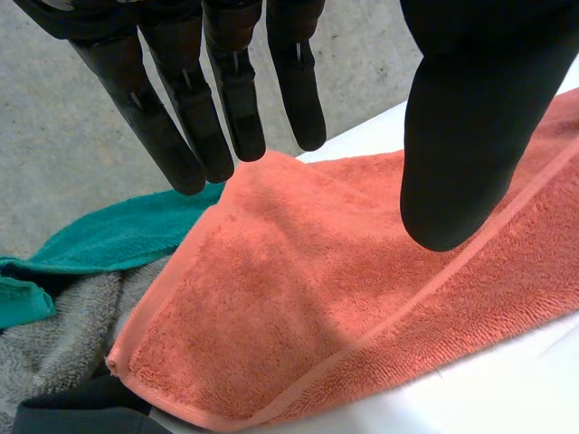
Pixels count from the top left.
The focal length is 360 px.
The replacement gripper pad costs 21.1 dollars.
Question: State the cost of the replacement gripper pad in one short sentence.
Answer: The replacement gripper pad costs 21.1 dollars.

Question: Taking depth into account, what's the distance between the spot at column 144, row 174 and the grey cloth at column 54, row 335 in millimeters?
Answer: Taking depth into account, the spot at column 144, row 174 and the grey cloth at column 54, row 335 are 446 mm apart.

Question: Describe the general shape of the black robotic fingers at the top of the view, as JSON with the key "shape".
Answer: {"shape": "long with rounded tips"}

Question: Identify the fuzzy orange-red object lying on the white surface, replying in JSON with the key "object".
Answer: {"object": "towel"}

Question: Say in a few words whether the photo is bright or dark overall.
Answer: Bright overall

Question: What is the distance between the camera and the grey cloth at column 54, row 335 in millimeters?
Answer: The depth of the grey cloth at column 54, row 335 is 206 mm.

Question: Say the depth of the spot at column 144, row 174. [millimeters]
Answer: The spot at column 144, row 174 lies at roughly 611 mm from the camera.

